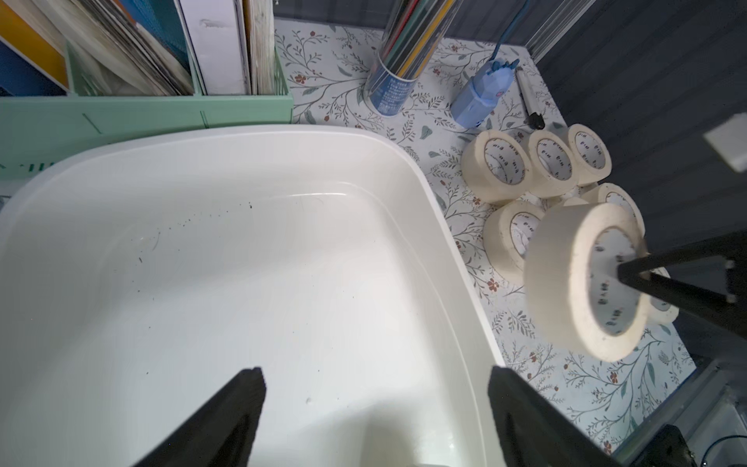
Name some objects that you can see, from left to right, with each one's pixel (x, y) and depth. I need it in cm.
white plastic tub: [138, 278], 24.5 cm
clear pencil cup: [415, 29], 29.7 cm
blue plastic bottle: [483, 92], 41.0 cm

